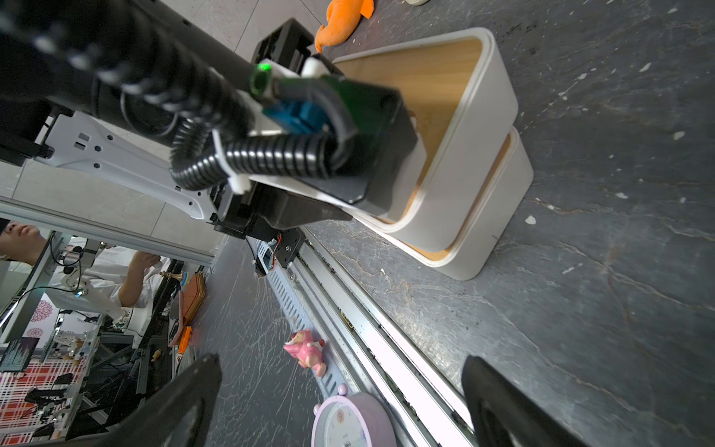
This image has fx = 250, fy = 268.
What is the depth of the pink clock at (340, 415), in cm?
26.0
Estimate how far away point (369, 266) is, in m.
0.326
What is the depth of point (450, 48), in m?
0.155
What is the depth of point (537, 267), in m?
0.203
